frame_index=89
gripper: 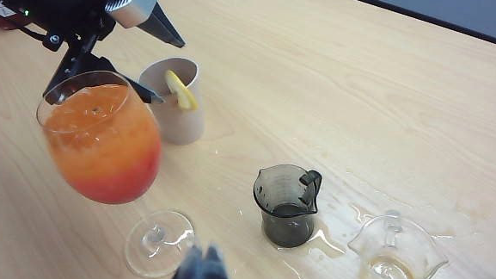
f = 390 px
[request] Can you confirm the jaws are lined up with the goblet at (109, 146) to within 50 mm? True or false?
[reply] False.
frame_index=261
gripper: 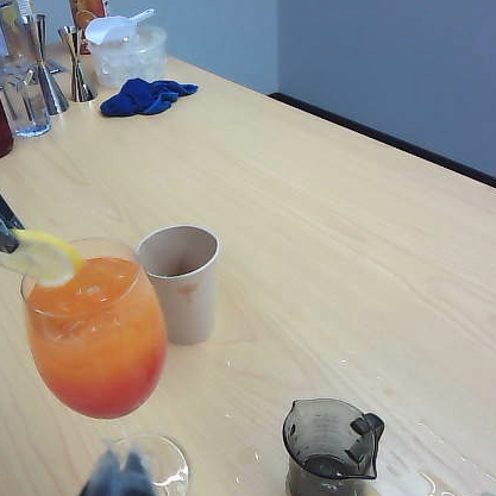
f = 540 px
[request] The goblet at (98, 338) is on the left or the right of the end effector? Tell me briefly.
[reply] Hmm, left.
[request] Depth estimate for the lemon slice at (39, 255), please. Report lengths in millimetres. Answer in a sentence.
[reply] It's 294 mm away.
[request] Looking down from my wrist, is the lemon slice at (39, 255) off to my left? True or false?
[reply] True.
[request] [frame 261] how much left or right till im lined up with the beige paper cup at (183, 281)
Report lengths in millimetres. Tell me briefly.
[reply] Roughly 10 mm right.
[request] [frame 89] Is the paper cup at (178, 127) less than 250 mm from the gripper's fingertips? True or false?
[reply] False.
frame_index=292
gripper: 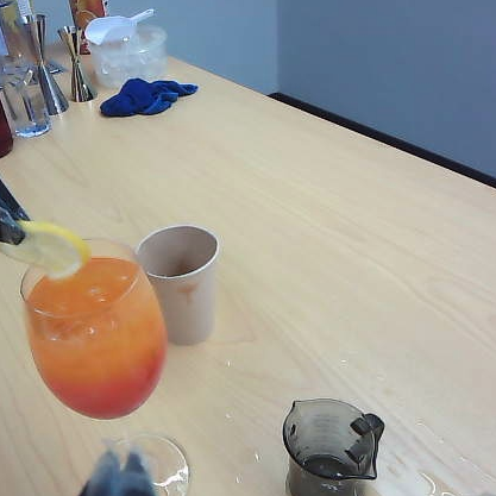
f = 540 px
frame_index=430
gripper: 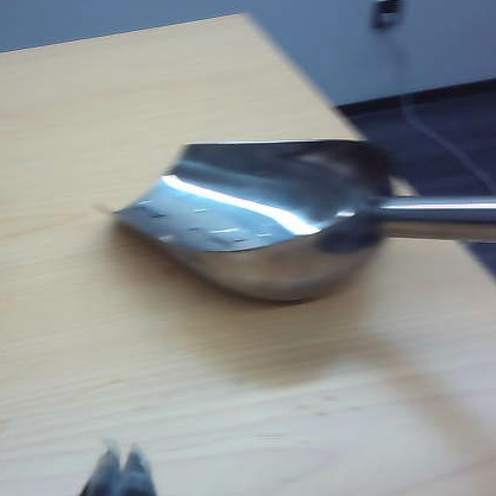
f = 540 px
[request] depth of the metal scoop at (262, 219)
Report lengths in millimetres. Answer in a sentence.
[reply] That's 316 mm.
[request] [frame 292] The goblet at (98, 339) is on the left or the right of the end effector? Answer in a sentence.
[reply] That's left.
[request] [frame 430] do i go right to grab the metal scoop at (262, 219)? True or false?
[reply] True.
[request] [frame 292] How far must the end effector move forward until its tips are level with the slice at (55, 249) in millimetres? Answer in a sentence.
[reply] I'd say 188 mm.
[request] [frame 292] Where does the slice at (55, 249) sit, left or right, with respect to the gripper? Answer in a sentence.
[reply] Pretty sure it's left.
